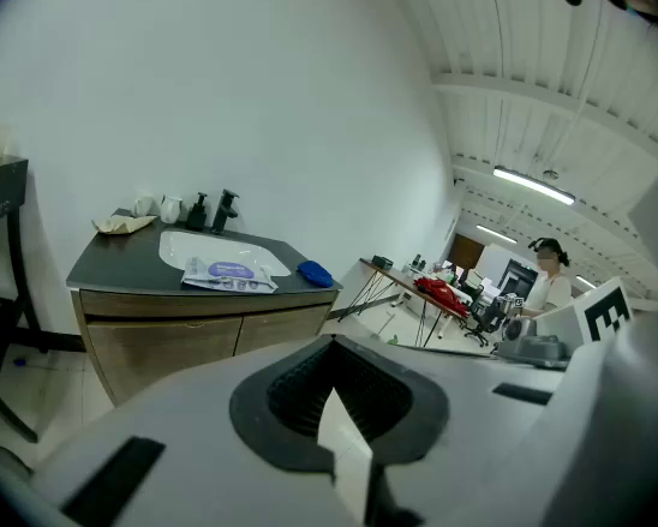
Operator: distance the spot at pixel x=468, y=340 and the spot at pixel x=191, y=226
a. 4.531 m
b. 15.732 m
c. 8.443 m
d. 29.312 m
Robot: a.
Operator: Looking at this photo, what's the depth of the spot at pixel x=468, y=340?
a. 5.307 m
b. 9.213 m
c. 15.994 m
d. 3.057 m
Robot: d.
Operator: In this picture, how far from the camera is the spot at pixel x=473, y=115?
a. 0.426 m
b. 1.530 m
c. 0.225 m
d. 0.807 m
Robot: b.
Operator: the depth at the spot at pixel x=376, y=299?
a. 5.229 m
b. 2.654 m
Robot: b.
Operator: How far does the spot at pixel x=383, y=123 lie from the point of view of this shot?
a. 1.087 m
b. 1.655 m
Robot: a.
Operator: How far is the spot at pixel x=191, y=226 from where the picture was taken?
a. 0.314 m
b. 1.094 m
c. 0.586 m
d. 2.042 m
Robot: c.
